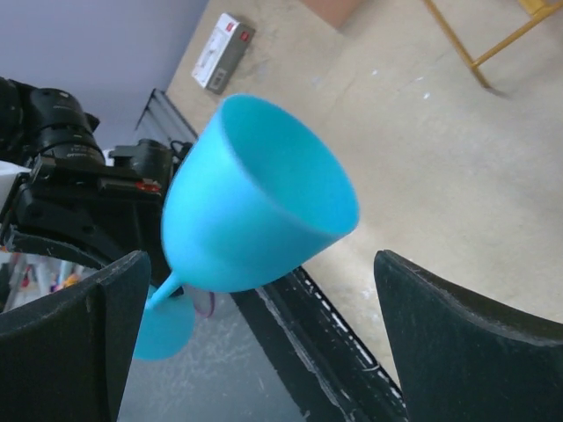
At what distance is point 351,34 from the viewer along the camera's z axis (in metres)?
0.46

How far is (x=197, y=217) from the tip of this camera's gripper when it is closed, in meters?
0.04

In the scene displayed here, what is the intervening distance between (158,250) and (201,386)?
34.4 cm

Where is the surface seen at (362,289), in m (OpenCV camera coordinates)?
(0.085, 0.083, 0.405)

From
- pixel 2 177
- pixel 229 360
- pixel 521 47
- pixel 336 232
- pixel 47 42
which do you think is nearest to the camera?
pixel 336 232

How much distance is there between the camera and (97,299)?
9.9cm

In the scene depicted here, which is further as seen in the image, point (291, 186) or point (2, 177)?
point (2, 177)

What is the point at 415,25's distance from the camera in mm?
403

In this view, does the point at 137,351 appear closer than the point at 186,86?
Yes

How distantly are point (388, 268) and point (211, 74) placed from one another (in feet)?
1.74

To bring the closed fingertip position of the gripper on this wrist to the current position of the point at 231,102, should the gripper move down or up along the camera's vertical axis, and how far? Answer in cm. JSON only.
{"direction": "up", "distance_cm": 6.7}

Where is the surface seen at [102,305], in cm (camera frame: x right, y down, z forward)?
(-4.9, 2.6, 10.2)

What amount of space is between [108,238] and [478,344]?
24.6 centimetres

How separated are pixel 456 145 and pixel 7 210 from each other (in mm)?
370

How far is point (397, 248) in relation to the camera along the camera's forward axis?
386mm

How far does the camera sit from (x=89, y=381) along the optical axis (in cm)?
9.5

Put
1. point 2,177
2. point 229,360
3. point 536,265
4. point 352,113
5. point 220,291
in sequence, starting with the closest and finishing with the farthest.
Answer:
point 220,291 < point 2,177 < point 536,265 < point 352,113 < point 229,360

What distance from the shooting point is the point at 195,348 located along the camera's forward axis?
22.44 inches

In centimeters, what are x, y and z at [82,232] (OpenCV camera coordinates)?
(-13.8, 1.5, 25.8)

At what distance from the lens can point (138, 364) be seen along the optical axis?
0.68 m

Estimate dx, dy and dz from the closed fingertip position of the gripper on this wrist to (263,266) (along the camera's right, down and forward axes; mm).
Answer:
(-1, 8, 28)

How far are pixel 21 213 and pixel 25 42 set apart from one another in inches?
20.46

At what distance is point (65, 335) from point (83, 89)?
0.73 meters

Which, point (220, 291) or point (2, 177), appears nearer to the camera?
point (220, 291)

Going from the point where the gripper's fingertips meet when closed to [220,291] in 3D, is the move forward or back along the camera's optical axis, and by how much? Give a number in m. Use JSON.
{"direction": "forward", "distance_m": 0.052}

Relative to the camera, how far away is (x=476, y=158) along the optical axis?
0.35m

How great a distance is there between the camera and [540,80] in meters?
0.32
